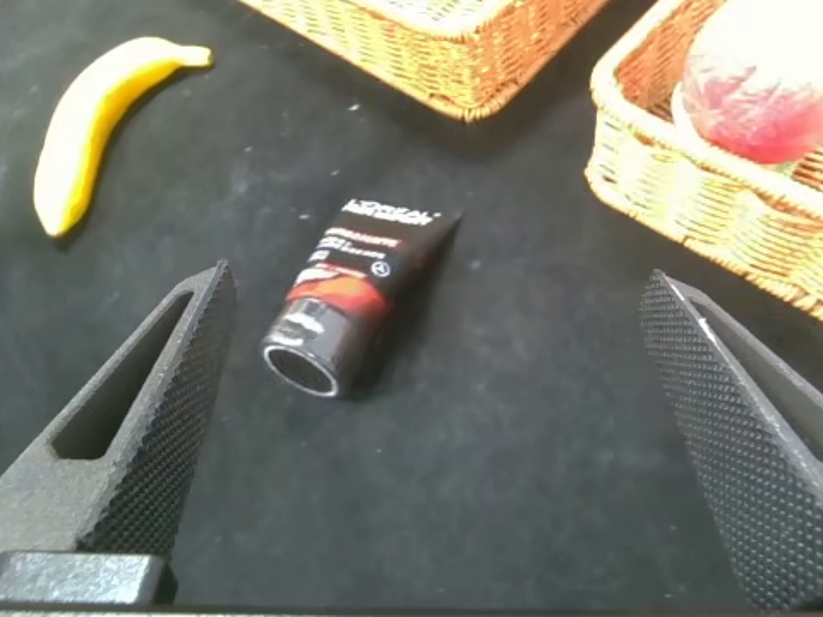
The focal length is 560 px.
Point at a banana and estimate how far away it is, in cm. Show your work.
Location: (146, 59)
Opposite edges: (34, 199), (168, 41)
Size in the image = sqrt((168 - 34)^2 + (199 - 41)^2) = 207 px
Real size ≈ 16.2 cm
Depth = focal length * real size / size in the image = 560 * 16.2 / 207 = 43.8 cm
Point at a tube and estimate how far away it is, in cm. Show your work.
Location: (383, 240)
Opposite edges: (289, 383), (404, 208)
Size in the image = sqrt((404 - 289)^2 + (383 - 208)^2) = 209 px
Real size ≈ 12.0 cm
Depth = focal length * real size / size in the image = 560 * 12.0 / 209 = 32.2 cm
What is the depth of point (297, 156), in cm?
37.9
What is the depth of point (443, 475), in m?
0.264
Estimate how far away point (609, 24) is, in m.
0.355
